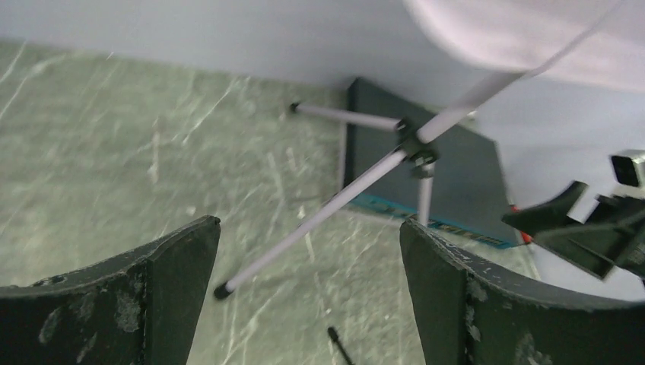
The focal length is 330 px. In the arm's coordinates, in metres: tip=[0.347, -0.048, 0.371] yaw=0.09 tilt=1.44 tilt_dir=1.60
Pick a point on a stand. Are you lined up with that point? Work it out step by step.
Stand: at (415, 151)
Going straight down, the gripper lands at: (194, 322)
Gap right in the image ≈ 0.167 m
Gap up in the image ≈ 0.157 m
Image right, in the arm's axes = (cos(yaw), sin(yaw)) = (cos(0.09), sin(0.09)) = (0.996, 0.090)
Image up, in the arm's axes = (-sin(yaw), cos(yaw)) = (-0.090, 0.996)
Move = gap right × image right + gap up × image up = 0.167 × (0.996, 0.090) + 0.157 × (-0.090, 0.996) = (0.152, 0.171) m
New position = tip + move = (0.347, -0.048) + (0.152, 0.171) = (0.499, 0.123) m
Distance to move = √(0.152² + 0.171²) = 0.229 m
Lined up (within 0.02 m)? 0.229 ≥ 0.02, so no
